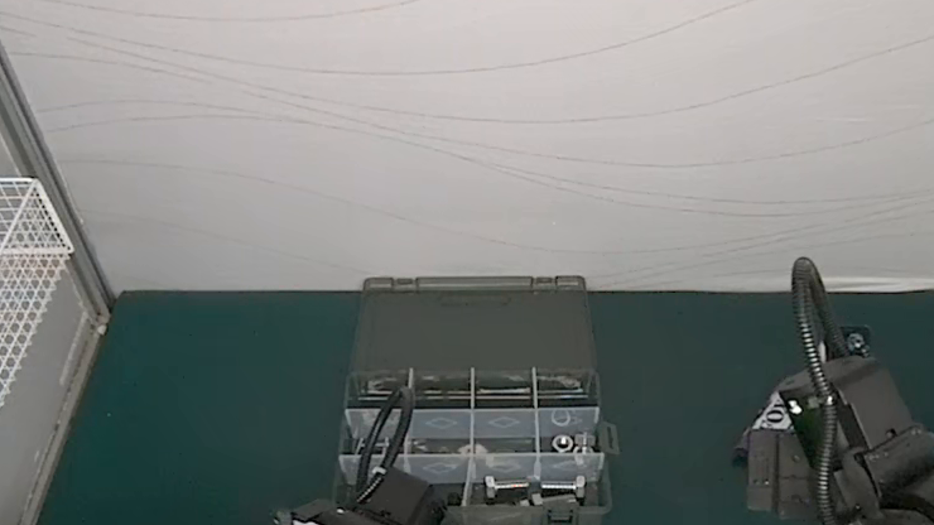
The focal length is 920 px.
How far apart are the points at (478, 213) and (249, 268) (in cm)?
32.5
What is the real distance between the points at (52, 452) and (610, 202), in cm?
76.4
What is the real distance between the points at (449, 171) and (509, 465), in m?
0.363
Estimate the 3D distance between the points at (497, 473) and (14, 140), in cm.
66.5
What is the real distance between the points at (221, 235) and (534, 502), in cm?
54.4
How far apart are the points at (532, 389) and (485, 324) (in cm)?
14.8
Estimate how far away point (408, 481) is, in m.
0.777
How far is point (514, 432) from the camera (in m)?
1.069
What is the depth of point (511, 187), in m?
1.139
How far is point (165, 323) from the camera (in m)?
1.228
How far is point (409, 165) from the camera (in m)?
1.115
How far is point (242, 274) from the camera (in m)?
1.250
